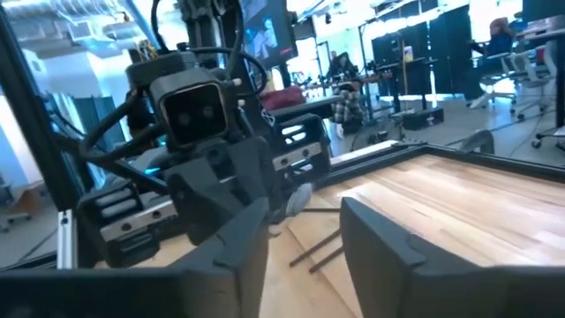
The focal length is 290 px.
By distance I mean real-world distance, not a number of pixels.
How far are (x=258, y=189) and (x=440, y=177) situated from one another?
0.463 meters

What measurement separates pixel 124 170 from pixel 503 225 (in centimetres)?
57.0

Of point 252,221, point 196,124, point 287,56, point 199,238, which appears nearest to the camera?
point 252,221

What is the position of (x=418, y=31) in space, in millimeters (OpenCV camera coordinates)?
(2028, -1900, 4162)

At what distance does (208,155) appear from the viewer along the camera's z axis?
0.201 metres

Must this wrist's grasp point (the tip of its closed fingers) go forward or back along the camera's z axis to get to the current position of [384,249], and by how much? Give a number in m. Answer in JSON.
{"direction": "back", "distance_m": 0.037}

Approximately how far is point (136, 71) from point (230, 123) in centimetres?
9.4

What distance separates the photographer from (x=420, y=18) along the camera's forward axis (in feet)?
13.974

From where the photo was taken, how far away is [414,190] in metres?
0.504

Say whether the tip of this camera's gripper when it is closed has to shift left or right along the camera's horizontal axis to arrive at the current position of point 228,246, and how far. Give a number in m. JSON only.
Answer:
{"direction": "left", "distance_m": 0.023}

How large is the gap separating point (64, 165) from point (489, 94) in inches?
186.91

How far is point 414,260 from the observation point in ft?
0.204

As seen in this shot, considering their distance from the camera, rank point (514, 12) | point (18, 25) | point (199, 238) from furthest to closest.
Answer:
point (18, 25) > point (514, 12) > point (199, 238)

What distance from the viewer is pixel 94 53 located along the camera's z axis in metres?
4.602

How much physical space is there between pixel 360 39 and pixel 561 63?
9.436ft

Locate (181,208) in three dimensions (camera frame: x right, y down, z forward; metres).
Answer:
(-0.064, 0.030, 0.187)

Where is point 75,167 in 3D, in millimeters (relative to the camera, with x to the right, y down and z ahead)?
(-347, 10, 482)

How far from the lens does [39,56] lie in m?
4.382

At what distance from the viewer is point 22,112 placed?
0.435 meters

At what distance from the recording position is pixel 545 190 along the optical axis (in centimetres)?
41.1

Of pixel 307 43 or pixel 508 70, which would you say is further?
pixel 307 43

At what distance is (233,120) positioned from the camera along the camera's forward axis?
0.234m

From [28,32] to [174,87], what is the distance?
230.18 inches

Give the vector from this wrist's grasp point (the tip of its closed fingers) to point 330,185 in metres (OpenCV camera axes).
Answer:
(0.097, 0.034, 0.503)

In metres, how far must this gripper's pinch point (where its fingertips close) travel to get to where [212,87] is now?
0.134

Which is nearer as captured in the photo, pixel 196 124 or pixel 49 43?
pixel 196 124

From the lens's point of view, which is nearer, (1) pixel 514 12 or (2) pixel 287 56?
(2) pixel 287 56
